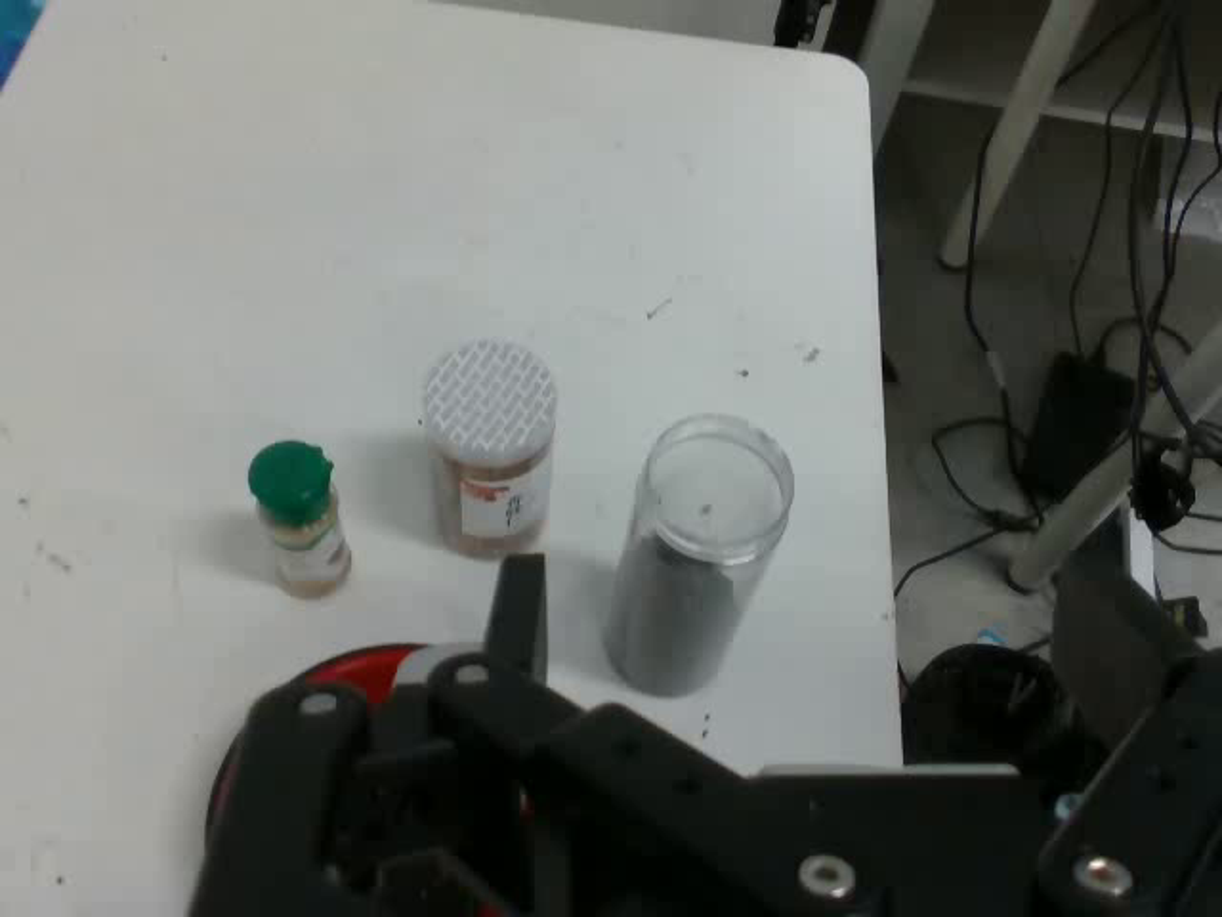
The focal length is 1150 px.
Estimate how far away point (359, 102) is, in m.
0.797
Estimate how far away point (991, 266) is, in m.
1.482
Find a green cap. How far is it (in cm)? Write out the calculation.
Location: (291, 472)
Edges: (290, 442), (290, 524)
Apparent size = 524 - 442 = 82 px
True size ≈ 3.9 cm
Distance from the camera = focal length × true size / apparent size = 1150 × 3.9 / 82 = 54.7 cm
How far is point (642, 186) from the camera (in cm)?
78.0
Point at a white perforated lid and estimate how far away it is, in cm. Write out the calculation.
Location: (489, 392)
Edges: (424, 404), (554, 404)
Apparent size = 554 - 424 = 130 px
True size ≈ 6.1 cm
Distance from the camera = focal length × true size / apparent size = 1150 × 6.1 / 130 = 54.0 cm
